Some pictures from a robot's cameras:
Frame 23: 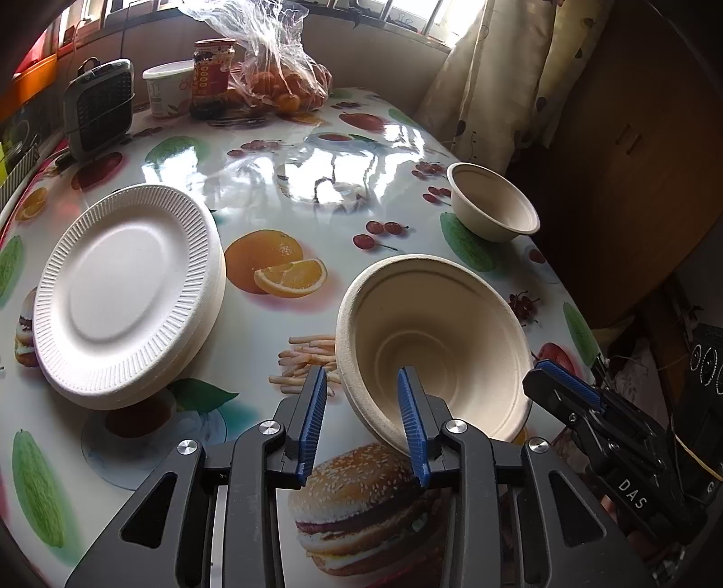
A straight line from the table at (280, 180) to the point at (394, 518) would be twelve inches long.
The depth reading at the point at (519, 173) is thirty-four inches.
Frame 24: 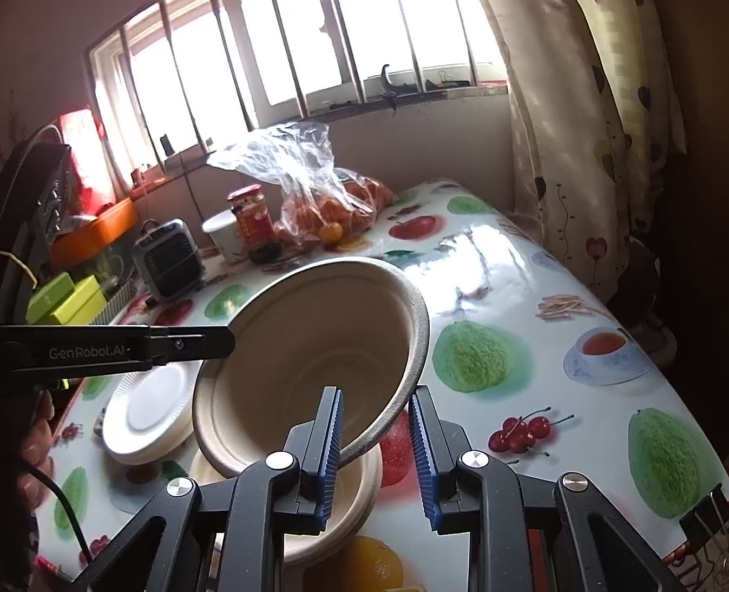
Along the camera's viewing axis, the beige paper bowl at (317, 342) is eight inches out.
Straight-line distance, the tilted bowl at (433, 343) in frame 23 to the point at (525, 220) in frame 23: nine inches.
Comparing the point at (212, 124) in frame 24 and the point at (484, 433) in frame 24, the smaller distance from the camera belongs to the point at (484, 433) in frame 24.
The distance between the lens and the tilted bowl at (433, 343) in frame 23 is eight inches.
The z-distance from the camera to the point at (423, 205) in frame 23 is twelve inches.
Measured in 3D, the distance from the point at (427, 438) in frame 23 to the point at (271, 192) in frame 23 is ten inches.
